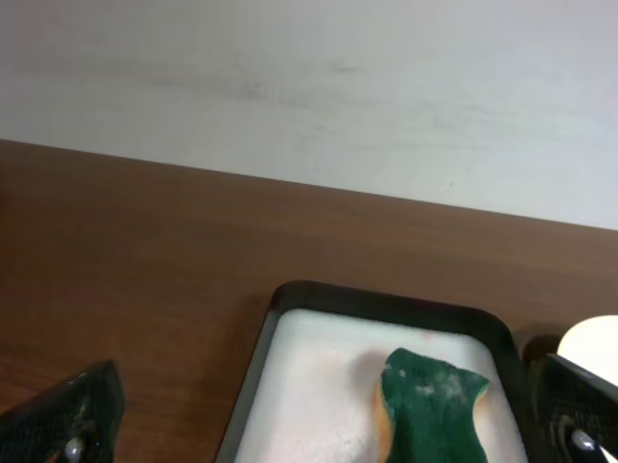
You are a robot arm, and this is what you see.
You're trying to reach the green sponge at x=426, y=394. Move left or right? right
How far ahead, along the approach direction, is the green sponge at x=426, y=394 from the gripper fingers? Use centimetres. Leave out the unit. 12.1
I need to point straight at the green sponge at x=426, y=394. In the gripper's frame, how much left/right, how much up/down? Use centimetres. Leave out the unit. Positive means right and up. 6.0, -13.6
